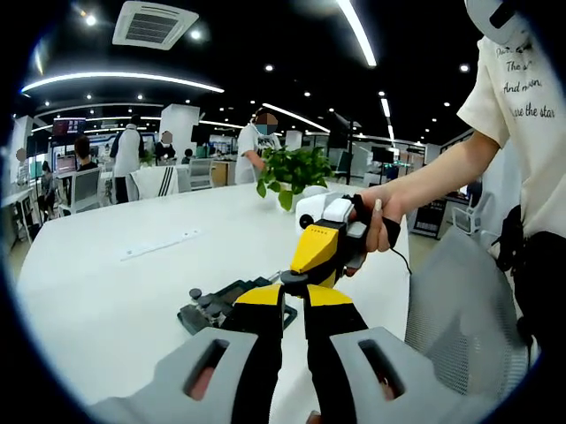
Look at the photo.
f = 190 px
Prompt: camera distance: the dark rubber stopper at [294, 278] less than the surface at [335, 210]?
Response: yes

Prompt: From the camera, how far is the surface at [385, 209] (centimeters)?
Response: 23.8

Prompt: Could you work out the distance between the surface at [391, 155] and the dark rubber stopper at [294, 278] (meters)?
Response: 4.891

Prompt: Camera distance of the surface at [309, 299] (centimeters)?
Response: 9.1

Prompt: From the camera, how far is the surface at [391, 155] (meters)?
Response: 4.084

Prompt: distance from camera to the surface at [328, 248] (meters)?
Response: 0.141

